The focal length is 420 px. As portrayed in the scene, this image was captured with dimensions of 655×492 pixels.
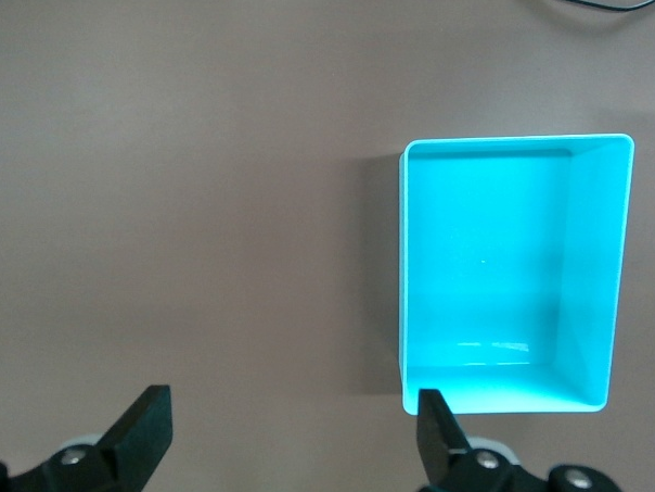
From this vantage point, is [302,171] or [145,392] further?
[302,171]

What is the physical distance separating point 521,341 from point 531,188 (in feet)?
0.71

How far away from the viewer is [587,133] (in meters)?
0.54

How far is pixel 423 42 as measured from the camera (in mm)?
517

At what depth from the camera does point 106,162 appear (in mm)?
552

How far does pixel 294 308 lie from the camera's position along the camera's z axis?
589mm

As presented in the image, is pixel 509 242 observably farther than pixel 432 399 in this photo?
Yes

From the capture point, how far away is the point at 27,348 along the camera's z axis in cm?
60.8

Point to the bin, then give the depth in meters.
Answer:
(590, 274), 0.522 meters

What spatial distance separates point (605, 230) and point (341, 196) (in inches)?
12.55

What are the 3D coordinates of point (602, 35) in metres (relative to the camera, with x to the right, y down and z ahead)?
(0.339, -0.259, 0.512)

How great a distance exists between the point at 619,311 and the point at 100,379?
75.3 cm

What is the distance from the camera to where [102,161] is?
1.811 feet

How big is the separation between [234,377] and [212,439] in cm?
11.0

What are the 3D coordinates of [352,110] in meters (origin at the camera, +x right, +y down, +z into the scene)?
(0.032, -0.173, 0.535)

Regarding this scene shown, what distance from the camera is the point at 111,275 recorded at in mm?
583

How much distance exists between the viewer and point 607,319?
0.49m
